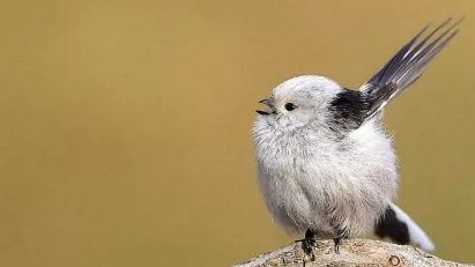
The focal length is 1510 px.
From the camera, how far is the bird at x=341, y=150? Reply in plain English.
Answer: The bird at x=341, y=150 is at a depth of 528mm.
